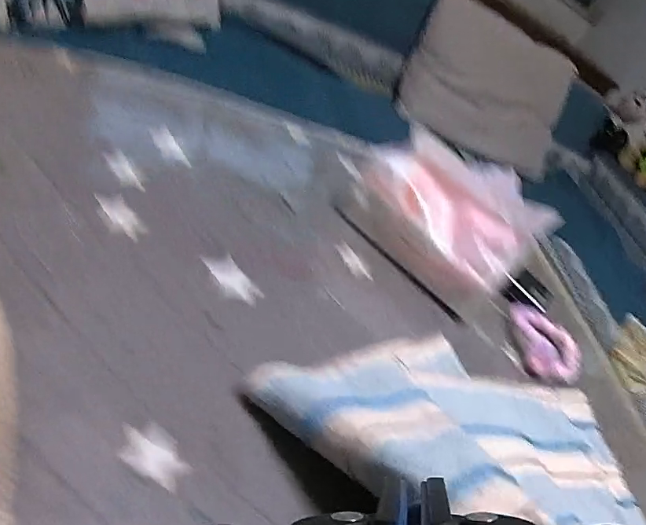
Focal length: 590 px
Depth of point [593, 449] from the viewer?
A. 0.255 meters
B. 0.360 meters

B

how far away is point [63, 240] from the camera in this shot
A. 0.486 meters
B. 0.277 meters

B

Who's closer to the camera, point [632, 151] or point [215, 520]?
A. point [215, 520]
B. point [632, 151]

A

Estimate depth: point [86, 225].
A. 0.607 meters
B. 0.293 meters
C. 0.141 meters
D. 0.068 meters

B

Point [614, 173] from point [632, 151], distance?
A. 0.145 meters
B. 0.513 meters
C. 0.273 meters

A

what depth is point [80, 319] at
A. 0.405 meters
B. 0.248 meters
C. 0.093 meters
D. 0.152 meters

B

